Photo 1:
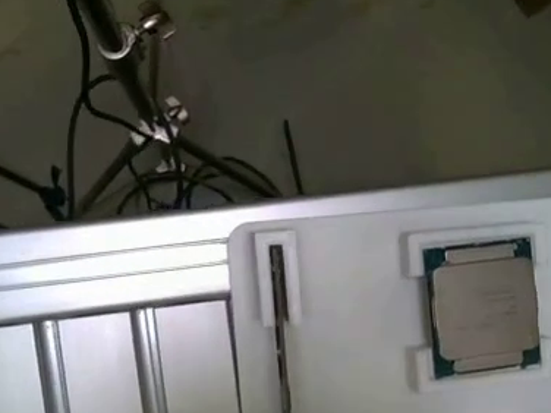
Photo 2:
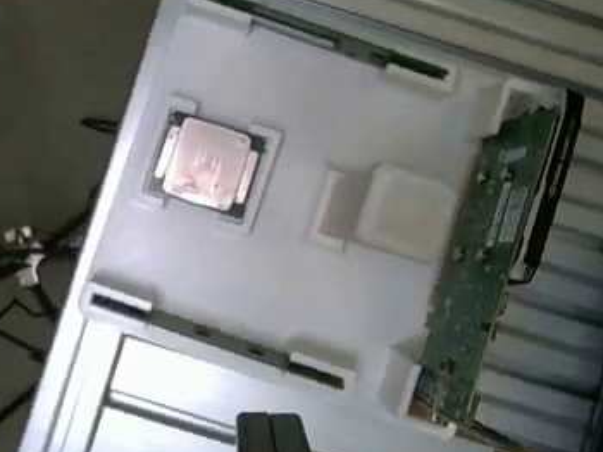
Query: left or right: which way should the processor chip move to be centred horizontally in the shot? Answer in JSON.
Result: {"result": "right"}
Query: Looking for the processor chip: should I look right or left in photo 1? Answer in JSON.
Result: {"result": "right"}
